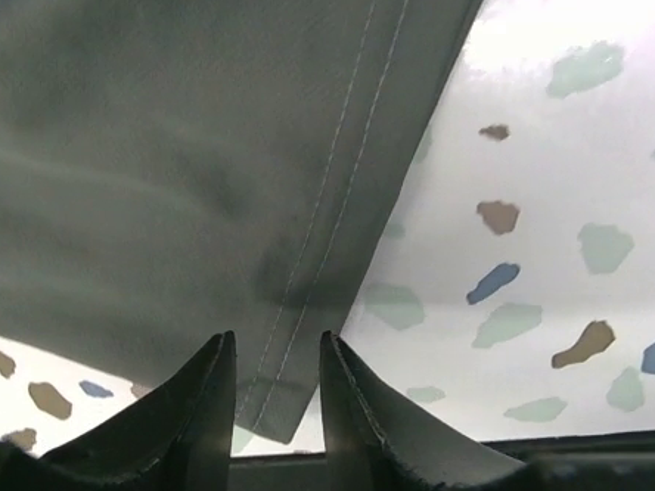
**Estimate how far from the lens the spot at (348, 432) is. I need it in inches. A rough figure will do.**
~3 in.

**Okay, the spot at (335, 370) versus the spot at (490, 425): which one's closer to the camera?**
The spot at (335, 370).

**Tell which is farther away: the spot at (548, 303) or the spot at (344, 370).**
The spot at (548, 303).

**If I drew a straight line from the spot at (548, 303) to the spot at (344, 370), how long would it be? I need it in inches. A rough figure will do.**
~3 in.

**the camera and the spot at (34, 93) less than 4.4 in apart? (yes/no)**
No.

